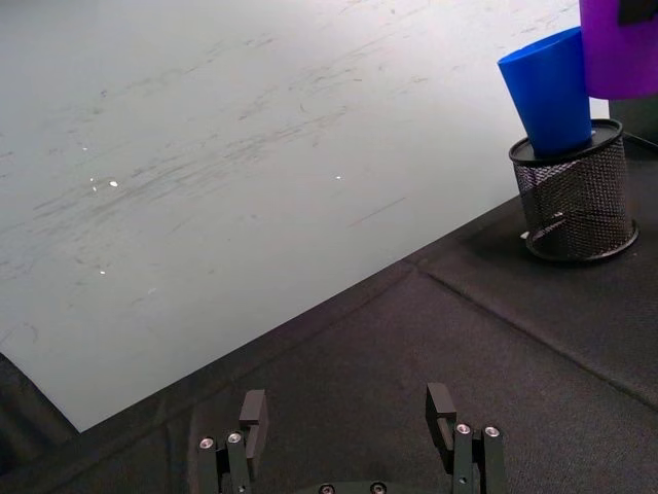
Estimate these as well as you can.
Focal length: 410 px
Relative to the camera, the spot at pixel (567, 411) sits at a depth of 24.2 cm.
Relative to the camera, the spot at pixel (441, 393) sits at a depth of 16.9 cm.
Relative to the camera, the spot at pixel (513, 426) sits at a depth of 24.6 cm.
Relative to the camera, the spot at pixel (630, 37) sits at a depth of 25.5 cm.
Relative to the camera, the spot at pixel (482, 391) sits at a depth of 27.6 cm.
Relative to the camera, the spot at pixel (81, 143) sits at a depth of 57.0 cm.
